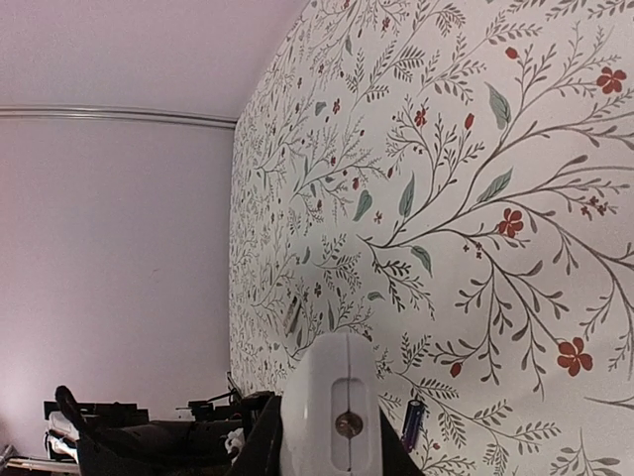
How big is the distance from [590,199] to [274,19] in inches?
23.18

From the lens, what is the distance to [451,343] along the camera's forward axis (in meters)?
0.192

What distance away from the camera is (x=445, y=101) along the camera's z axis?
202mm

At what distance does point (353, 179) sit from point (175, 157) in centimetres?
75.4

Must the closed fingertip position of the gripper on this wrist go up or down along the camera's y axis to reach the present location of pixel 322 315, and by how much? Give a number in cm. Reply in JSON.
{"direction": "down", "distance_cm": 3.2}

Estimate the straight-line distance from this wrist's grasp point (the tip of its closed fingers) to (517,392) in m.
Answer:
0.118

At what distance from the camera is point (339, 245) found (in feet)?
1.081

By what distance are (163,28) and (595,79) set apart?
0.673 metres

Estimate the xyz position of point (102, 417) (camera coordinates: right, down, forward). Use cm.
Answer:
(-20.4, 17.0, 24.2)

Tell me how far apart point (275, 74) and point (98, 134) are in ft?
1.954

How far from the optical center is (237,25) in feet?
1.748

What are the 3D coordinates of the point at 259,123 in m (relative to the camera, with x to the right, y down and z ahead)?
(-0.122, -0.231, 0.658)

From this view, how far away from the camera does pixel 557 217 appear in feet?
0.436

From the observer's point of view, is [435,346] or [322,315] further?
[322,315]

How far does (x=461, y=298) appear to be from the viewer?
0.616 ft

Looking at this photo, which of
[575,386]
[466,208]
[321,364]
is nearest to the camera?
[321,364]

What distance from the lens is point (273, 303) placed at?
1.681ft

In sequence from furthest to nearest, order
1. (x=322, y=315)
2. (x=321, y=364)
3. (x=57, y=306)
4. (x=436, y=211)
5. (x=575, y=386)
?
(x=57, y=306) > (x=322, y=315) > (x=436, y=211) > (x=575, y=386) > (x=321, y=364)

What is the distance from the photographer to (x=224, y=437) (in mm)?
239

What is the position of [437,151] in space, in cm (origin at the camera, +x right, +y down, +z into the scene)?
(7.9, -5.7, 21.1)

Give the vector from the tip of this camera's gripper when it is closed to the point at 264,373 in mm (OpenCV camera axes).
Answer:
(-98, 187, 466)

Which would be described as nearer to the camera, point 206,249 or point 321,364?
point 321,364

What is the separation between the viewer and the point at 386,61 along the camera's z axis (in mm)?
262

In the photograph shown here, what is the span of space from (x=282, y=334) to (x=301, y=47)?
428 mm

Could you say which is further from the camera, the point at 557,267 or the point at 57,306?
the point at 57,306

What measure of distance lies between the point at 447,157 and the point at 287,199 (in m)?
0.297

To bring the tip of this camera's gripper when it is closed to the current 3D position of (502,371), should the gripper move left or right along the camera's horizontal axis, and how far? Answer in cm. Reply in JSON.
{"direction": "right", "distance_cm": 9.8}
